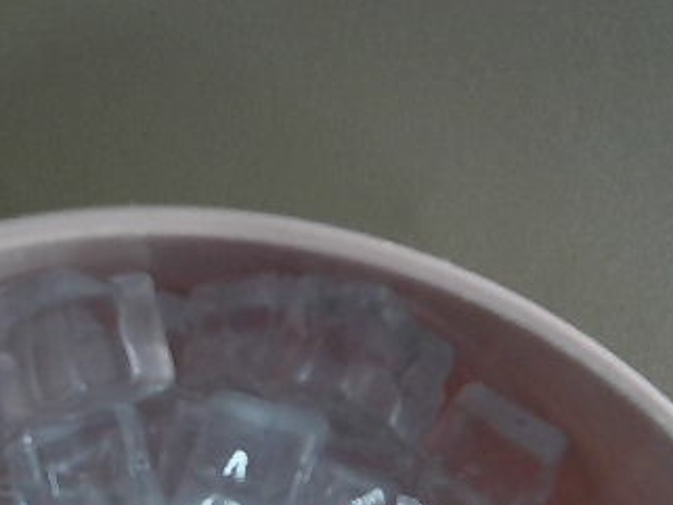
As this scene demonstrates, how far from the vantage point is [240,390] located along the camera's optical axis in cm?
16.6

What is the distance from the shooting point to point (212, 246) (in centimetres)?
14.2

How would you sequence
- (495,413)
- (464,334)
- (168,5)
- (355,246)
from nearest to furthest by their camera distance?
(355,246)
(464,334)
(495,413)
(168,5)

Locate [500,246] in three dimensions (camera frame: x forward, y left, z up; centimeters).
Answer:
(22.6, -3.8, 0.1)

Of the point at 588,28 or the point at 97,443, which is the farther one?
the point at 588,28

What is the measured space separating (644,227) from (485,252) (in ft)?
0.122

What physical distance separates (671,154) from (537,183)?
0.102 feet

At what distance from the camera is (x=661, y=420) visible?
0.419 feet

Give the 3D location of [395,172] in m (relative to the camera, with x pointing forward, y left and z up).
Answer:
(0.224, -0.013, 0.018)

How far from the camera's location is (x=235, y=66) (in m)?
0.220

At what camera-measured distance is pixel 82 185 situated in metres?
0.220

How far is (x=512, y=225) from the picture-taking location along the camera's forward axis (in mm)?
226

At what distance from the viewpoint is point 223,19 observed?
21.9 centimetres

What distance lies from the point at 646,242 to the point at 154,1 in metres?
0.125

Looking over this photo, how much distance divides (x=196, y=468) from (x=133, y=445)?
0.012m

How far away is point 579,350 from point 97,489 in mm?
87

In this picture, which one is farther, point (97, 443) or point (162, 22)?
point (162, 22)

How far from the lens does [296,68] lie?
22.1 centimetres

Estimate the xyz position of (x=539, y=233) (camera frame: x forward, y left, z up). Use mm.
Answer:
(227, -47, 4)

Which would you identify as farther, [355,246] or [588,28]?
[588,28]

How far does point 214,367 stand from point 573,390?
0.060 m

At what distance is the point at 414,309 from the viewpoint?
0.508 feet

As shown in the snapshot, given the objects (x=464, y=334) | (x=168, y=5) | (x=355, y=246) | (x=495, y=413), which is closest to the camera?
(x=355, y=246)
